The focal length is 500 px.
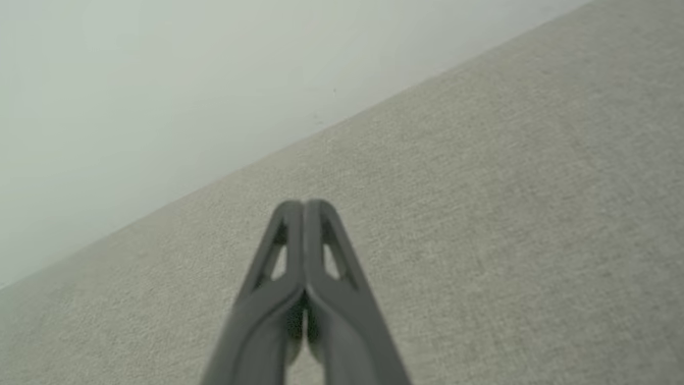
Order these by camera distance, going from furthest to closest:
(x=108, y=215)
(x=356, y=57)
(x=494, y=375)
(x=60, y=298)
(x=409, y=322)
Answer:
(x=108, y=215), (x=356, y=57), (x=60, y=298), (x=409, y=322), (x=494, y=375)

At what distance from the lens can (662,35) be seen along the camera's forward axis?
311 millimetres

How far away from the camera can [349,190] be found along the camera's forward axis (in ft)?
1.116

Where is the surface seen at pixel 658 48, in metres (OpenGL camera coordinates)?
(0.185, 0.085, -0.302)

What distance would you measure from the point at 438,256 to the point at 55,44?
1.806 ft

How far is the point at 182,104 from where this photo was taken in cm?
61.9

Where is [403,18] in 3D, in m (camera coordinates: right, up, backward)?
(0.068, 0.194, -0.560)

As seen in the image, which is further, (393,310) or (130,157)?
(130,157)

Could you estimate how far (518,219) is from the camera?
0.823ft

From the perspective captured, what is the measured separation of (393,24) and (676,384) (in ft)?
1.543

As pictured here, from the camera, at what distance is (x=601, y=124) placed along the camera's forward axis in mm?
274

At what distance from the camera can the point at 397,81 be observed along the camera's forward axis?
60.3 cm

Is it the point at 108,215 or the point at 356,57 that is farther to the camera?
the point at 108,215

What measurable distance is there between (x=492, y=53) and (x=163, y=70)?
1.265 feet

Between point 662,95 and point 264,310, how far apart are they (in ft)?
0.889

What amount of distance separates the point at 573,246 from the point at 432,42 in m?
0.402

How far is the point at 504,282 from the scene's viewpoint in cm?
22.7

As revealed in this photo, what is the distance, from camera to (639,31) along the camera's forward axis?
0.326 metres

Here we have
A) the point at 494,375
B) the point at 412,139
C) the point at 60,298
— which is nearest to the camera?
the point at 494,375

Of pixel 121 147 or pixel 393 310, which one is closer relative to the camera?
pixel 393 310

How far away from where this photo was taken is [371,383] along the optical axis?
6.4 centimetres

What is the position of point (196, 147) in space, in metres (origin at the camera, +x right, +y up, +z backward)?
(-0.194, 0.061, -0.653)

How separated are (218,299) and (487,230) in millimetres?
173
